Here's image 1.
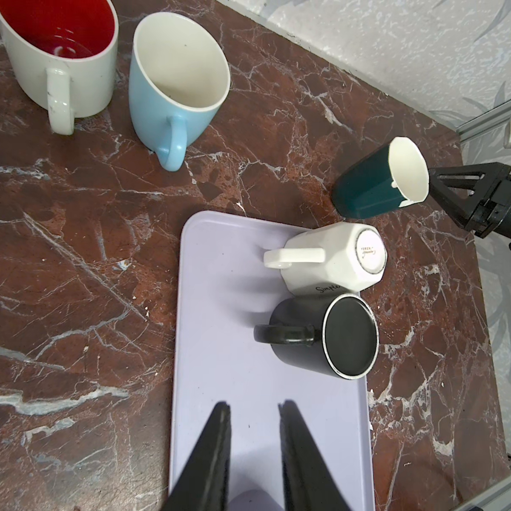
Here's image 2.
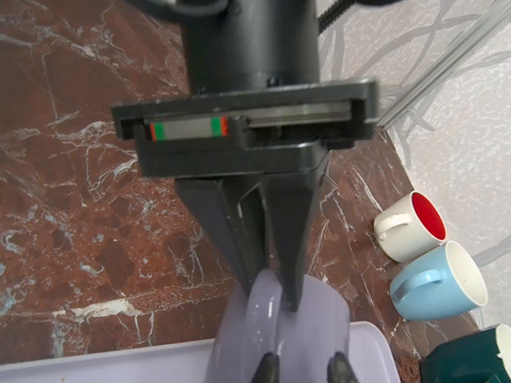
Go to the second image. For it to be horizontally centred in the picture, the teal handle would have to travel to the left.
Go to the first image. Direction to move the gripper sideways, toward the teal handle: left.
